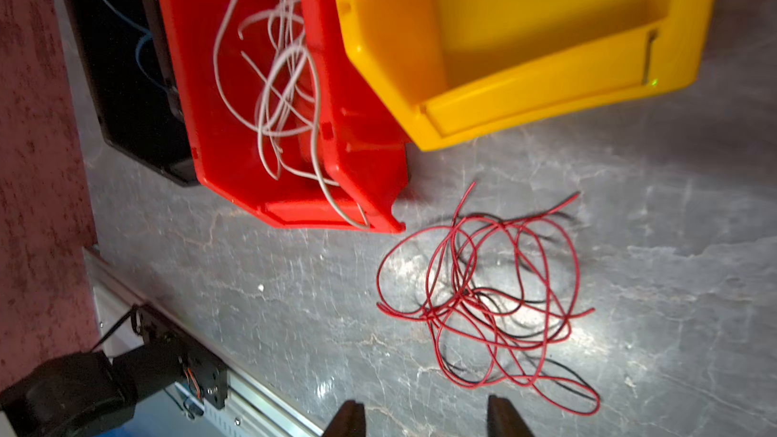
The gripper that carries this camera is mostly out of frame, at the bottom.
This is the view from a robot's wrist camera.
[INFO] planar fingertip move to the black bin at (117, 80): 249 millimetres to the left, then 77 millimetres up
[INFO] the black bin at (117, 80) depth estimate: 260 millimetres
